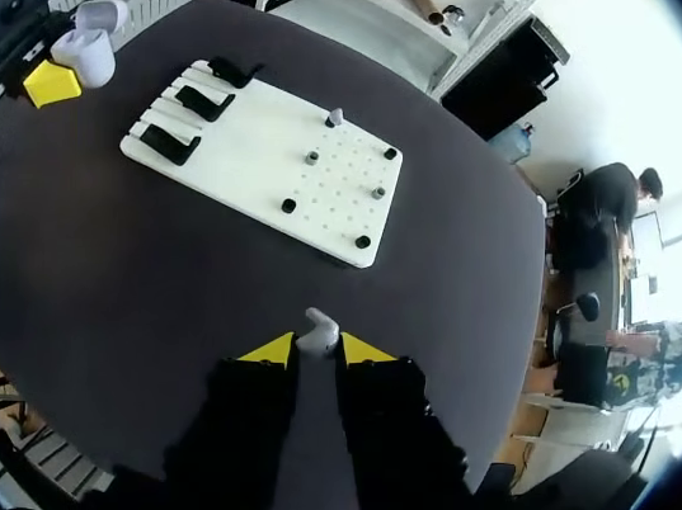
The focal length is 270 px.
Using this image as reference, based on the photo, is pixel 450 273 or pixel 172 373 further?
pixel 450 273

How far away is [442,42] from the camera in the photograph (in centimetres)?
91.7

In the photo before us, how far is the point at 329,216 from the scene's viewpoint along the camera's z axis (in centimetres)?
26.4

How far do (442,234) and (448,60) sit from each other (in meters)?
1.719

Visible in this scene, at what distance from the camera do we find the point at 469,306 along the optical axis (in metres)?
0.319

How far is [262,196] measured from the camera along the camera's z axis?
0.795 ft

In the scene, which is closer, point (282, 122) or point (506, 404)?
point (282, 122)

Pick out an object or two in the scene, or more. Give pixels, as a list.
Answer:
- small white earbud (319, 327)

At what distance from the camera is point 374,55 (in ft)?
4.002

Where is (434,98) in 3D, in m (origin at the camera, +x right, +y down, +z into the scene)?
(0.536, -0.859, 1.243)

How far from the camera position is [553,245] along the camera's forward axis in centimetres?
165.0

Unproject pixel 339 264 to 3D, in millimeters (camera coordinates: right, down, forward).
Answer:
(-1, 9, 264)

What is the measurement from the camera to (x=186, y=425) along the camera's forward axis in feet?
0.588

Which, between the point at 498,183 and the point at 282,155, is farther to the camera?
the point at 498,183

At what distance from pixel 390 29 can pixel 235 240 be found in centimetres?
189.0

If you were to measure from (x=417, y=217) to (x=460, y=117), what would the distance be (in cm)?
148.8

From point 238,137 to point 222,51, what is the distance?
0.548 ft

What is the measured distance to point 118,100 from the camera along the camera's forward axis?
0.651 ft
